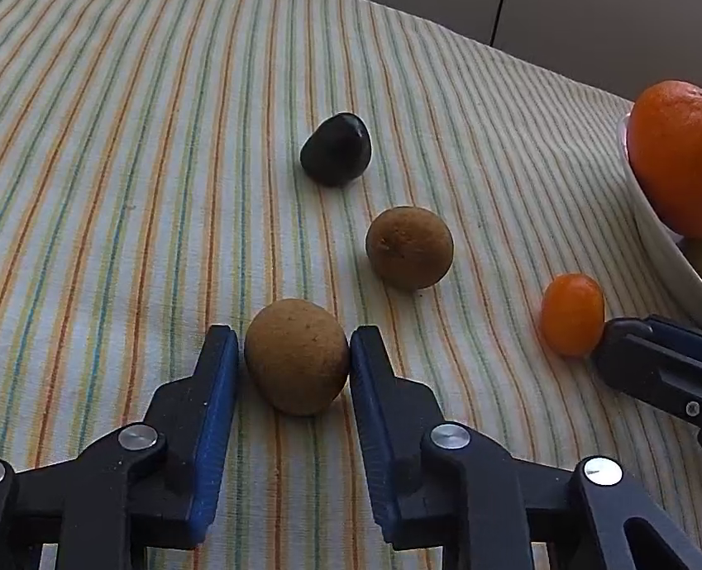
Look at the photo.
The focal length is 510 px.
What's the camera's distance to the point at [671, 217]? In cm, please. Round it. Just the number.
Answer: 19
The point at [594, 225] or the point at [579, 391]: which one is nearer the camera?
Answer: point at [579, 391]
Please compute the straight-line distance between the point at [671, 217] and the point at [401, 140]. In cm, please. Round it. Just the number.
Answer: 12
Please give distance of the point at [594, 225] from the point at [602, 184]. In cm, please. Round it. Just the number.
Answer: 4
